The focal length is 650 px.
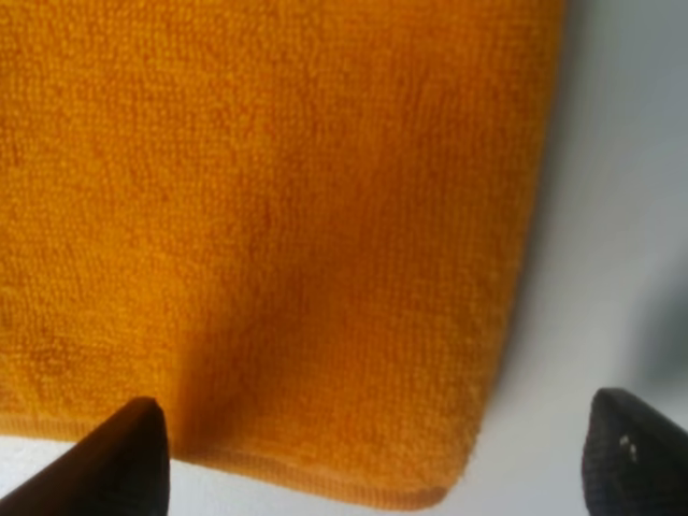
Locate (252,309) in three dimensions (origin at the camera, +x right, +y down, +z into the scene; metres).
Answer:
(-0.016, 0.009, 0.115)

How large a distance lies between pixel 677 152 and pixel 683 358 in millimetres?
39

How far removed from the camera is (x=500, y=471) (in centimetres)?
13.8

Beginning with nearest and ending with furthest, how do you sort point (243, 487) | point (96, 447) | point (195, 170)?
point (96, 447) → point (195, 170) → point (243, 487)

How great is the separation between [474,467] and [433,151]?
0.234 feet

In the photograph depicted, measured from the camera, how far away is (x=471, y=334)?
108 millimetres

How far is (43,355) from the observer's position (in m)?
0.12

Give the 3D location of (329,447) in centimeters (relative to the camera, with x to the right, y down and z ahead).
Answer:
(-0.2, 3.3, 11.4)

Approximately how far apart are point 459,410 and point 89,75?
83 mm

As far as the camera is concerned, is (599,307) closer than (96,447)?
No

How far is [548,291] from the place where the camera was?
0.12 meters

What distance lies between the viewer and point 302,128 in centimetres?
10.6

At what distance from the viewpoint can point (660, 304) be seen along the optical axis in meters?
0.12

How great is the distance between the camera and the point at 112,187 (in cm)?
11.2

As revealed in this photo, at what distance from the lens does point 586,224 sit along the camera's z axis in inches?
4.54

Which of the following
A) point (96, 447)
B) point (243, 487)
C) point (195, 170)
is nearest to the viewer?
point (96, 447)

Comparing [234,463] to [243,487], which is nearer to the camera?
[234,463]

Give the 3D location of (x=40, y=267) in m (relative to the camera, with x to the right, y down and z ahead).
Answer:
(-0.054, 0.002, 0.119)

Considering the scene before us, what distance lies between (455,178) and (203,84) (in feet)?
0.14

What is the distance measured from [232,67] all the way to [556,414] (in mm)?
90

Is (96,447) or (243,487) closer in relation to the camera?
(96,447)

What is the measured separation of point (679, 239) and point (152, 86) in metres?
0.09

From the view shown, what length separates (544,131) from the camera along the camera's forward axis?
10.5cm
